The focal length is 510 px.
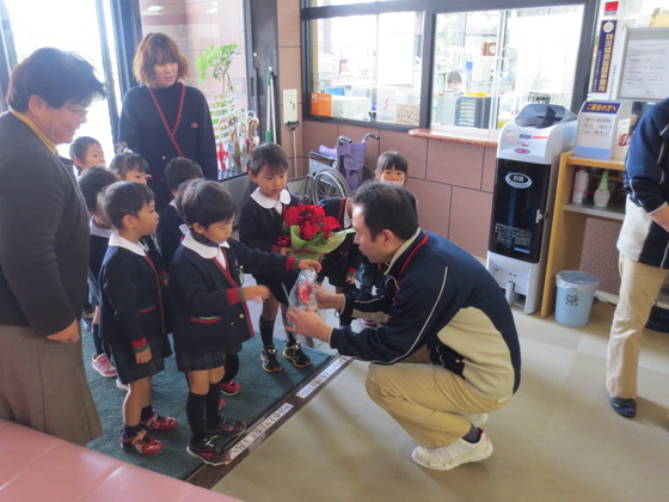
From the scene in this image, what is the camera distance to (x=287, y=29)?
457 cm

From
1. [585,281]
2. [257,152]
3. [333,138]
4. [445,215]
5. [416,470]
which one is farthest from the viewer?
[333,138]

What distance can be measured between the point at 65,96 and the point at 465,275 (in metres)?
1.25

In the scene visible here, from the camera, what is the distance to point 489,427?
2.10 meters

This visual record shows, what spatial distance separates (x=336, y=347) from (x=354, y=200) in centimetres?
50

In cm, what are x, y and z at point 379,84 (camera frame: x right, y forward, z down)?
(39, 437, -143)

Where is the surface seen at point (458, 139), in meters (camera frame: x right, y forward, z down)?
(0.90, 3.72, -0.82)

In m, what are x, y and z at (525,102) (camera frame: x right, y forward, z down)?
(1.35, 3.60, -1.05)

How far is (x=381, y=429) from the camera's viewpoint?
6.86 ft

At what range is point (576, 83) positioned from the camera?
10.6ft

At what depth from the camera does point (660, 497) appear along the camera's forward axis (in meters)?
1.75

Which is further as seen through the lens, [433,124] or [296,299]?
[433,124]

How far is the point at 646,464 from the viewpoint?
6.24 ft

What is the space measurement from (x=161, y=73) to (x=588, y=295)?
8.38ft

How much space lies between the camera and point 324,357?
259cm

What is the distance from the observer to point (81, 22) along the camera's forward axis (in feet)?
11.7

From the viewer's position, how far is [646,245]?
198cm

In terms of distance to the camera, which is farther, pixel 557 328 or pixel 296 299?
pixel 557 328

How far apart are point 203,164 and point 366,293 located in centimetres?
128

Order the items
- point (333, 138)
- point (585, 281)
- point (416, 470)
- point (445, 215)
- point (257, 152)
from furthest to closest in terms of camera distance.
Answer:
point (333, 138)
point (445, 215)
point (585, 281)
point (257, 152)
point (416, 470)

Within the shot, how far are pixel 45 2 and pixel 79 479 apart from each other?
326 cm

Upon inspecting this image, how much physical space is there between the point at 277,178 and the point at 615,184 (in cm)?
205

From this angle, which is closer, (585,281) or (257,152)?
(257,152)
